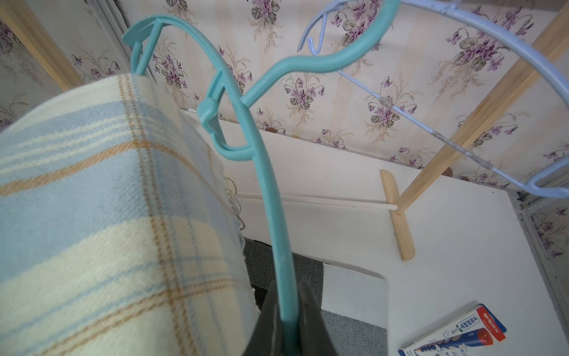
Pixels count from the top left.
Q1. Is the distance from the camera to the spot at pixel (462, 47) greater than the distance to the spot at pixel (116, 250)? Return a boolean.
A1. True

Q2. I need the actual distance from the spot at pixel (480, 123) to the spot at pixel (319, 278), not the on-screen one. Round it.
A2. Around 35 centimeters.

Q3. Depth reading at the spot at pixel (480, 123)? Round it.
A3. The depth is 28 centimeters.

